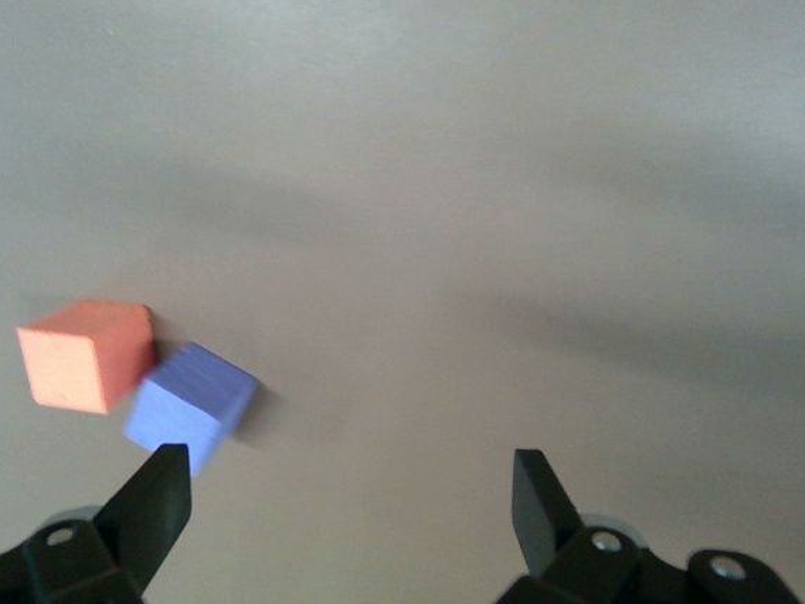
Input: Which half, bottom or top, does the periwinkle-blue matte foam cube seen at <192, 401> occupy after the frame is given a three-quarter turn anticlockwise?
Output: top
Input: If this photo were cropped to just its right half, would most of the salmon-orange block seen at <88, 355> survive the crop?
Output: no
Input: Pulling the salmon-orange block seen at <88, 355> to centre it in the picture: is the leading edge its left or right side?
Output: right
